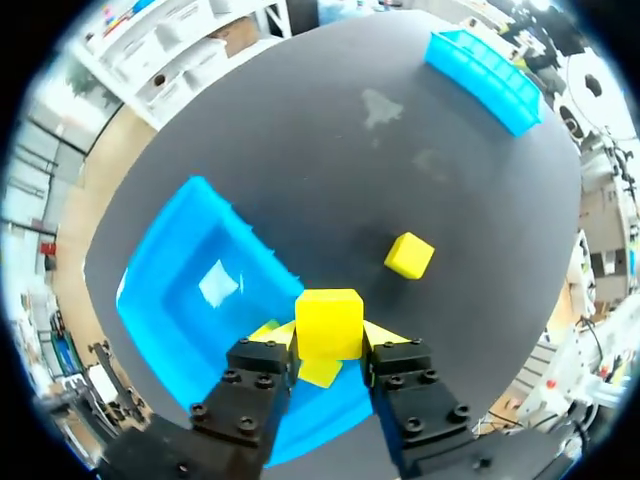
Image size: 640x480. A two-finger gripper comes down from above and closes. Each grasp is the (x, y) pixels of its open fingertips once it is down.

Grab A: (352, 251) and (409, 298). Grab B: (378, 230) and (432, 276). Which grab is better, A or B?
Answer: B

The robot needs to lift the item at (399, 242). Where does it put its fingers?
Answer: [[381, 243], [426, 270]]

